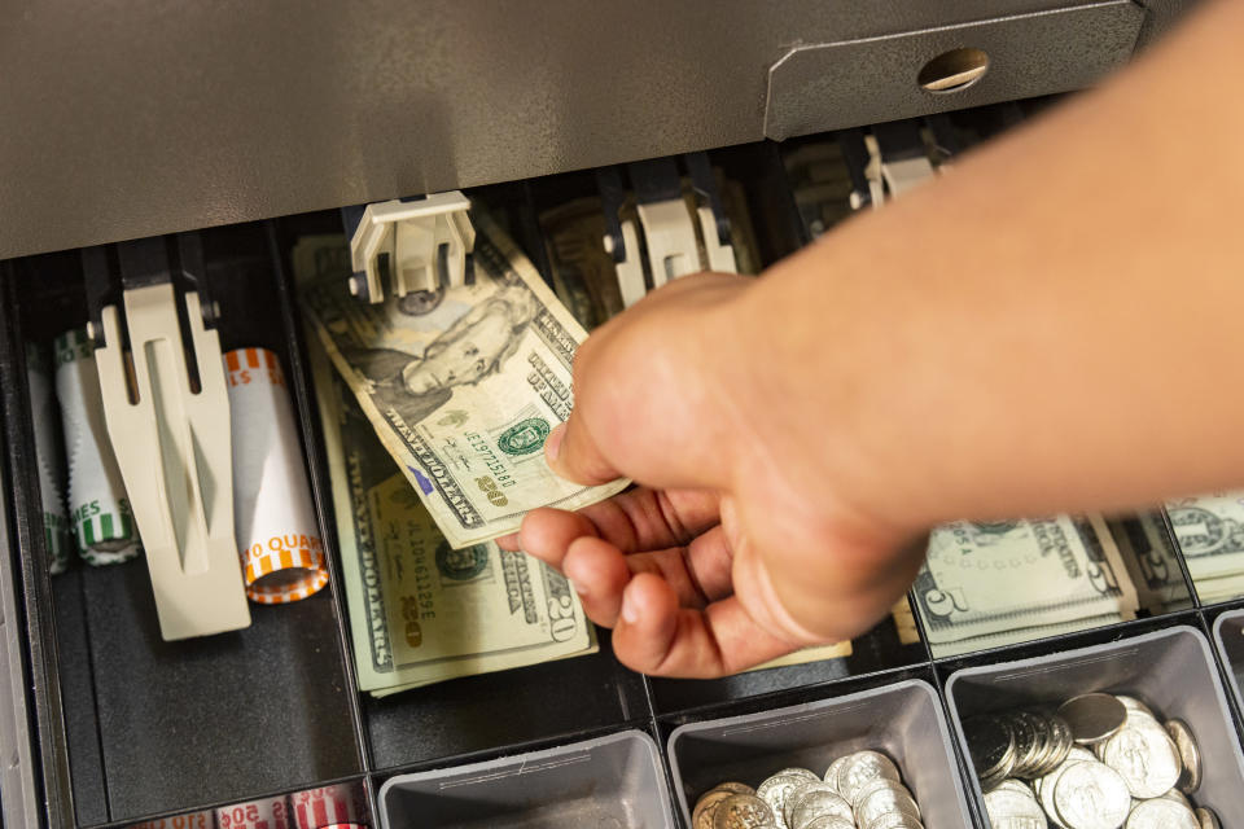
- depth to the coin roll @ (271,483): 50.4 cm
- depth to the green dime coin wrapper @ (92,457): 50.5 cm
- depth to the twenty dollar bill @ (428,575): 52.2 cm
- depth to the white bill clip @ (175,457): 48.4 cm
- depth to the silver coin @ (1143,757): 50.9 cm
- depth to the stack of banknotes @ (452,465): 50.3 cm
